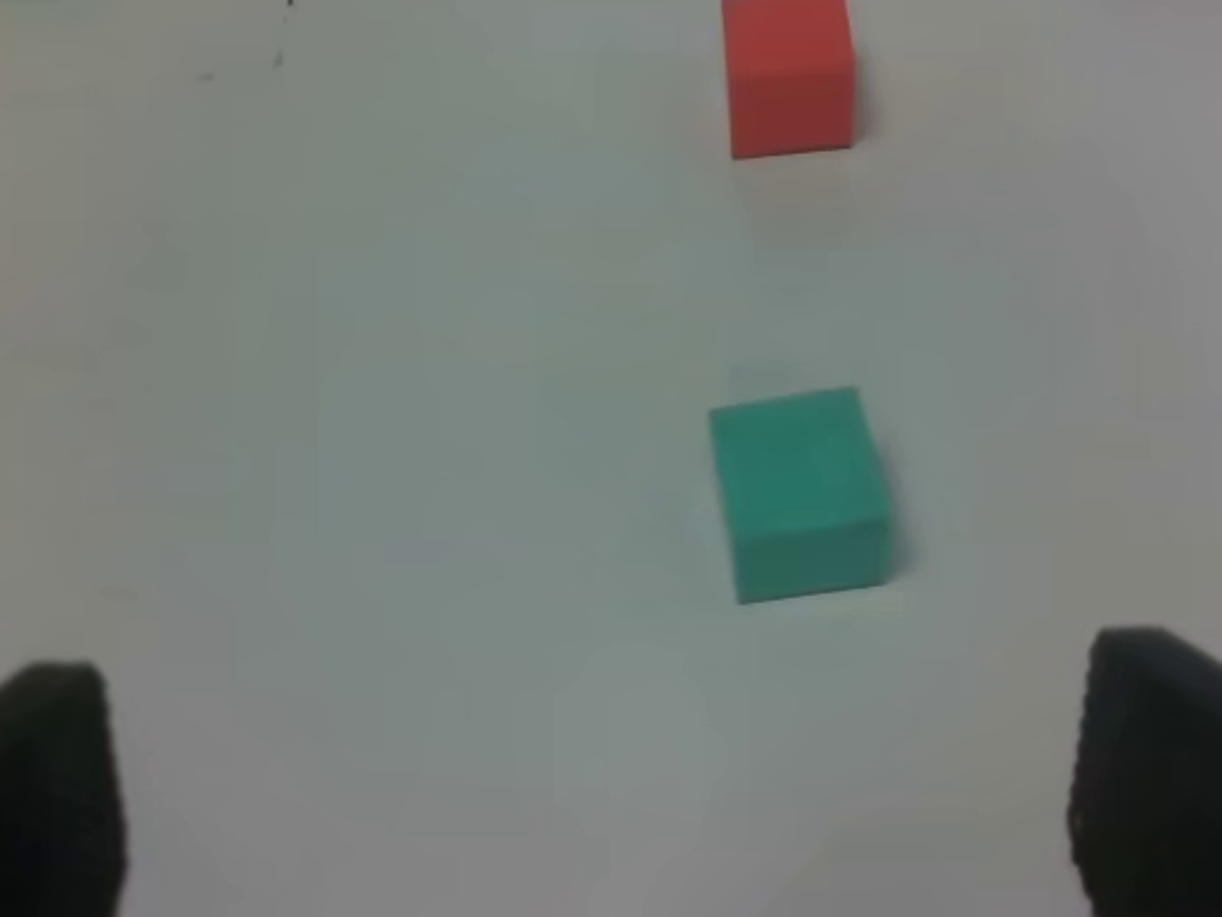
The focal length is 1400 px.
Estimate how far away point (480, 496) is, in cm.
41.9
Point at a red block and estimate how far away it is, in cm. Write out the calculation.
Location: (787, 66)
Endpoints: (728, 75), (855, 62)
Size in the image = √((855 - 728)² + (75 - 62)²) = 128 px
Actual size ≈ 4.0 cm
Depth = focal length · actual size / size in the image = 1400 · 4.0 / 128 = 43.8 cm
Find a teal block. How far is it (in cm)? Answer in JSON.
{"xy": [797, 492], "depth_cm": 36.5}
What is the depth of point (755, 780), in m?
0.36
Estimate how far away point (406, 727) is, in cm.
37.9
